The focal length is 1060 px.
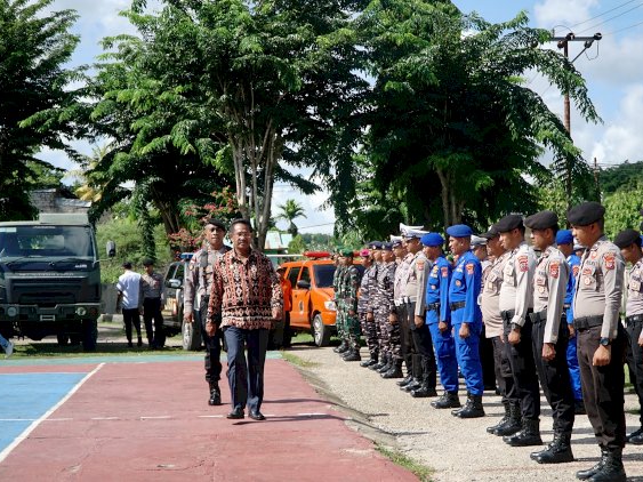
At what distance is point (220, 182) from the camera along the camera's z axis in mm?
33990

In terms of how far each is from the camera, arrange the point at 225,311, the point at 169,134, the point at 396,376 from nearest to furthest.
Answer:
the point at 225,311 < the point at 396,376 < the point at 169,134

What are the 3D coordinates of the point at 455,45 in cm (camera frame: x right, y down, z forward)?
(314, -460, 2484)

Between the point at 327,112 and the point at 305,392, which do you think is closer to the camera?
the point at 305,392

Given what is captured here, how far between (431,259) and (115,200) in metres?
22.7

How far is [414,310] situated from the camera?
13.6 metres

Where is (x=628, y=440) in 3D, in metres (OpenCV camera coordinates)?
(2.78, 1.80, 9.53)

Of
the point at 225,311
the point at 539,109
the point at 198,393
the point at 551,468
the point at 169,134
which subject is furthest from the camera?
the point at 169,134

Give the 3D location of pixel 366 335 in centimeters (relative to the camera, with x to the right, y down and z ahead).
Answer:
(74, 157, 1766)

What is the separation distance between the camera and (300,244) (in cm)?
7405

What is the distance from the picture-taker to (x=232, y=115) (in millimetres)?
26606

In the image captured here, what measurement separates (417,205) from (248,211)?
16.1 feet

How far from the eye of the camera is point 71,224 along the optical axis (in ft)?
70.3

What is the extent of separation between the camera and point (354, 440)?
930 centimetres

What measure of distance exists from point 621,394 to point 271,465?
8.88 feet

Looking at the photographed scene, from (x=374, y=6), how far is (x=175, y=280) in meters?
8.92

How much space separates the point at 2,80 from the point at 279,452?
2584cm

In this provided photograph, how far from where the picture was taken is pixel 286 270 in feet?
76.5

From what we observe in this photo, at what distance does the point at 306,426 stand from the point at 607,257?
3.62 metres

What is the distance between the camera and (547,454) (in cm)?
842

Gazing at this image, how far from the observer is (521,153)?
79.9 feet

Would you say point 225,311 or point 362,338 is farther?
point 362,338

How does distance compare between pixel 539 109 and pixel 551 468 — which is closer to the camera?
pixel 551 468
